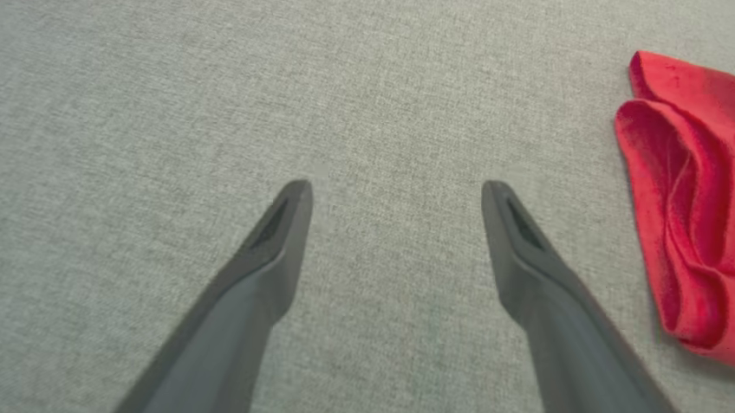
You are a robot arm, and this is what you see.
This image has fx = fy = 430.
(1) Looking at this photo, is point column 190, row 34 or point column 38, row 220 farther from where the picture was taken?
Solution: Point column 190, row 34.
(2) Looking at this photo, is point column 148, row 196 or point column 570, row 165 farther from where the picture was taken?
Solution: Point column 570, row 165.
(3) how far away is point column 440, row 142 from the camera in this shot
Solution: Approximately 16.8 cm.
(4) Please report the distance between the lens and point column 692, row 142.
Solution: Approximately 15.0 cm.
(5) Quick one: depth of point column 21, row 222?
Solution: Approximately 13.6 cm.
